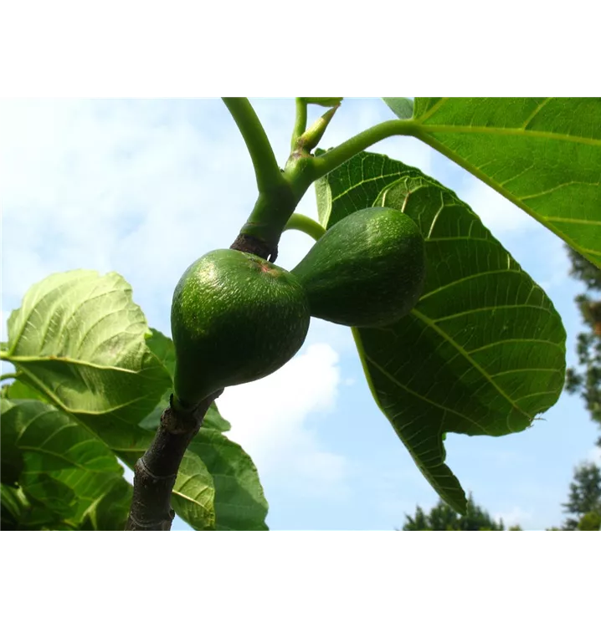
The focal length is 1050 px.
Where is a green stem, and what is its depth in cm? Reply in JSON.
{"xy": [361, 145], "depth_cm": 37.1}
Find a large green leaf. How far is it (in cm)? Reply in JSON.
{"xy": [454, 324], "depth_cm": 43.7}
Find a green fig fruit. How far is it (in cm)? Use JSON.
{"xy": [233, 323], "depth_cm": 29.1}
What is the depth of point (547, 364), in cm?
45.2
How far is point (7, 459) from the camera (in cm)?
50.2
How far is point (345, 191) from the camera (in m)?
0.428
